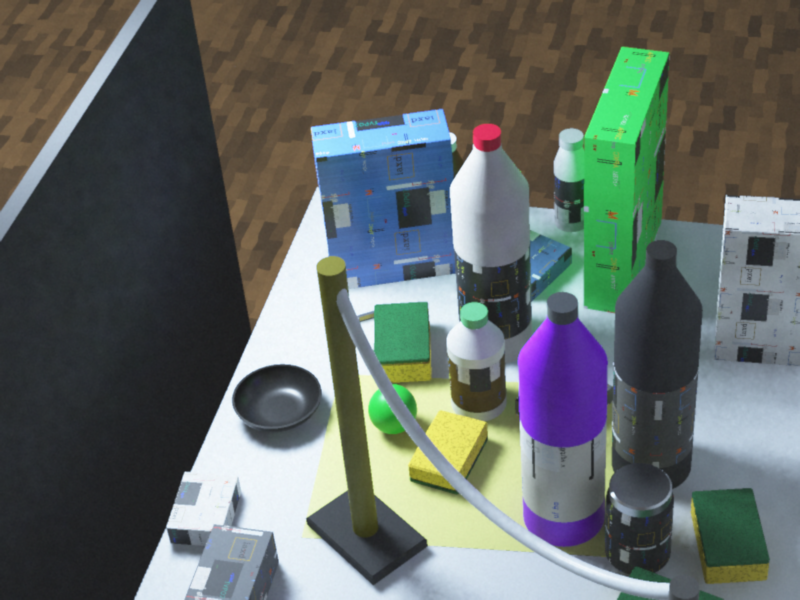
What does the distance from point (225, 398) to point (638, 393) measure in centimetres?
52.0

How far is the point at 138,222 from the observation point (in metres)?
1.959

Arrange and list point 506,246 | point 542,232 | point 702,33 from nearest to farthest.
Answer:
point 506,246
point 542,232
point 702,33

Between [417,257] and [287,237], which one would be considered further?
[287,237]

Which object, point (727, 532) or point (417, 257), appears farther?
point (417, 257)

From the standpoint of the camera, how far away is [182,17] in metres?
2.028

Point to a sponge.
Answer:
(455,445)

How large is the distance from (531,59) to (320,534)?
2.178 metres

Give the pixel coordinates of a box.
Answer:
(387,196)

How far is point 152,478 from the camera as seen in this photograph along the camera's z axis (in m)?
2.097

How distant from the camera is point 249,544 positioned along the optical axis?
1.666m

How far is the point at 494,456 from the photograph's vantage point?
5.910ft

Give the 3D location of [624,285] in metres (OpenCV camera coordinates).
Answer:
(0.271, -0.017, 1.926)

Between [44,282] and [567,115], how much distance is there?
200.1 cm

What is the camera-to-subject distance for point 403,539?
1.702 meters

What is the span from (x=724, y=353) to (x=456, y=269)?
33.2cm

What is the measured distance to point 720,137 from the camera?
11.267ft

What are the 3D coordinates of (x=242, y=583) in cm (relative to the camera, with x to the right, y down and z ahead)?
(-16.1, 28.9, 162.9)

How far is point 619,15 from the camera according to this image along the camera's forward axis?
3820 millimetres
